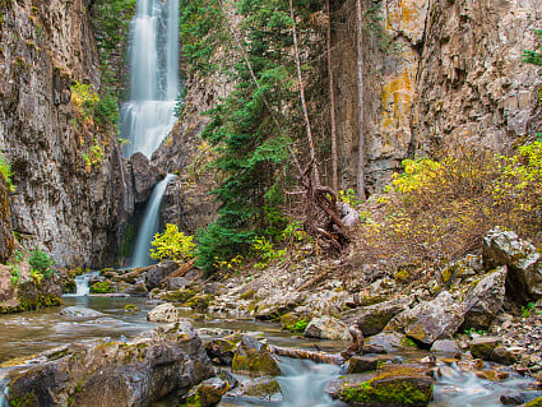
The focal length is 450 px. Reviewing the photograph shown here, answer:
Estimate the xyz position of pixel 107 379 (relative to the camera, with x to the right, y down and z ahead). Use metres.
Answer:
(-1.74, 1.87, 4.54)

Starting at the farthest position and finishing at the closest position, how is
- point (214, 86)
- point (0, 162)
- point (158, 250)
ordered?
point (214, 86), point (158, 250), point (0, 162)

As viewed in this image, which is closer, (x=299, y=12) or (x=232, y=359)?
(x=232, y=359)

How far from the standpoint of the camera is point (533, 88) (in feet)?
41.7

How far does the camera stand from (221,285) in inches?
644

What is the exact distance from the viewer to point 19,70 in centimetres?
1582

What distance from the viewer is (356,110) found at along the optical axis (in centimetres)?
1896

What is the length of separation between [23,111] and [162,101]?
63.3 feet

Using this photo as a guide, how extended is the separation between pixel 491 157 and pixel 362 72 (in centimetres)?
757

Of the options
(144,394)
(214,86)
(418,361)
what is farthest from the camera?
(214,86)

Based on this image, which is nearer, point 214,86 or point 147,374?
point 147,374

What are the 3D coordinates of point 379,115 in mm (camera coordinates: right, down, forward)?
(3858, -3279, 18274)

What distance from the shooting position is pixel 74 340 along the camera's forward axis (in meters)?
7.64

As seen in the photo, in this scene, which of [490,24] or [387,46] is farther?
[387,46]

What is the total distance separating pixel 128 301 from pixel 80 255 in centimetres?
706

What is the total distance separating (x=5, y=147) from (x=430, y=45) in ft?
49.3

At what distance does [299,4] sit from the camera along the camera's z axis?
1774cm

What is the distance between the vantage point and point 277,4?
17150 millimetres

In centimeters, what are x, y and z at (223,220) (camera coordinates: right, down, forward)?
(-199, 67, 1805)

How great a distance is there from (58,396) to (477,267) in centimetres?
741

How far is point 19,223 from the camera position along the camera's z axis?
49.6 feet

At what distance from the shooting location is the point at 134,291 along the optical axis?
729 inches

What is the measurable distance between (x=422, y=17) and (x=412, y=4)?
0.68 metres
